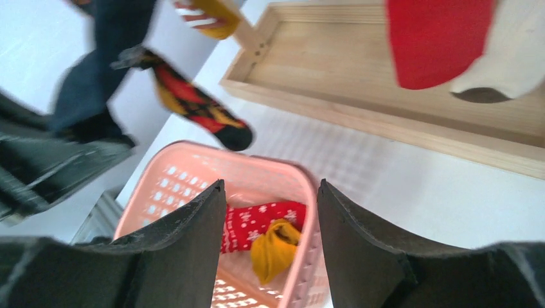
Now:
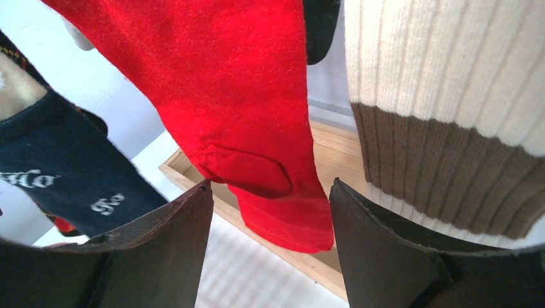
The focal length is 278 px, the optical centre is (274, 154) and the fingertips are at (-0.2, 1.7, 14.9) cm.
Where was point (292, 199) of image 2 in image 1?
out of view
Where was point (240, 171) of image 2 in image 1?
out of view
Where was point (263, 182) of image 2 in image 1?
out of view
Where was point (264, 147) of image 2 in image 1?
out of view
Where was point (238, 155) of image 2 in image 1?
out of view
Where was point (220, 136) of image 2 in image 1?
out of view
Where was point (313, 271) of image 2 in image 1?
[393, 127]
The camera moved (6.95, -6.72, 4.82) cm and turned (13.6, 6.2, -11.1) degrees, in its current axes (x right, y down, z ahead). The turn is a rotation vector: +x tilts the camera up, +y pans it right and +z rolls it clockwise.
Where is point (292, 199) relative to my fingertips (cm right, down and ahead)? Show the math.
In image 1: out of view, so can't triangulate
Depth ≈ 15.2 cm
Right of the camera = (x − centre x) × depth ÷ focal length = (292 − 274) × 15.2 ÷ 278 = 1.0 cm
Down from the camera = (y − centre y) × depth ÷ focal length = (199 − 154) × 15.2 ÷ 278 = 2.5 cm
From the fingertips = (right, down, depth) − fingertips = (1.0, 2.5, 15.2) − (-0.2, 1.7, 14.9) = (1.2, 0.8, 0.3) cm
Between the fingers? yes
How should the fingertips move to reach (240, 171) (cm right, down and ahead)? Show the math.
In image 1: out of view, so can't triangulate
Depth ≈ 14.1 cm
Right of the camera = (x − centre x) × depth ÷ focal length = (240 − 274) × 14.1 ÷ 278 = -1.7 cm
Down from the camera = (y − centre y) × depth ÷ focal length = (171 − 154) × 14.1 ÷ 278 = 0.9 cm
From the fingertips = (right, down, depth) − fingertips = (-1.7, 0.9, 14.1) − (-0.2, 1.7, 14.9) = (-1.5, -0.8, -0.8) cm
Between the fingers? maybe
